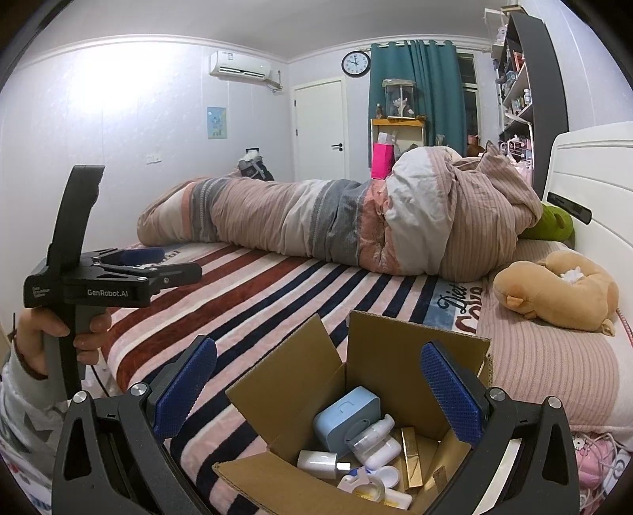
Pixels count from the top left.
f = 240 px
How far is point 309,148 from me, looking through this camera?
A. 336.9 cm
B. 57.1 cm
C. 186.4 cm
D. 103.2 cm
A

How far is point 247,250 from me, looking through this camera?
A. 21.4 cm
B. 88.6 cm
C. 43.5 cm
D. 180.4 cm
B

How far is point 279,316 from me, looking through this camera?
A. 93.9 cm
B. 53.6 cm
B

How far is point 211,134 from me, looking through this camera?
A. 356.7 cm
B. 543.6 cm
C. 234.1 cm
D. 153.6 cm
C

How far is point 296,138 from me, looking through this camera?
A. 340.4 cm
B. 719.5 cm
A

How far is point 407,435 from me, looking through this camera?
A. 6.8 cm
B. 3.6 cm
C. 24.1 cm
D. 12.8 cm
C

